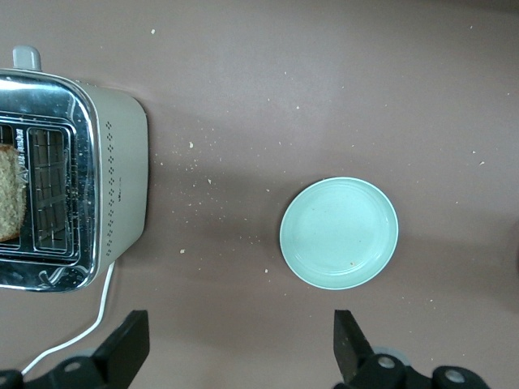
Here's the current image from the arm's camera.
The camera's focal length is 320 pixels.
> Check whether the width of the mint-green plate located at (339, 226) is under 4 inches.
Nope
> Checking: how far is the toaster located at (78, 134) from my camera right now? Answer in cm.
Maybe 32.5 centimeters.
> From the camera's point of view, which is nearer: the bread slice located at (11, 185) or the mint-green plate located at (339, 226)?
The bread slice is nearer.
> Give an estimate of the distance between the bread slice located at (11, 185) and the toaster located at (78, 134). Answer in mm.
They're about 98 millimeters apart.
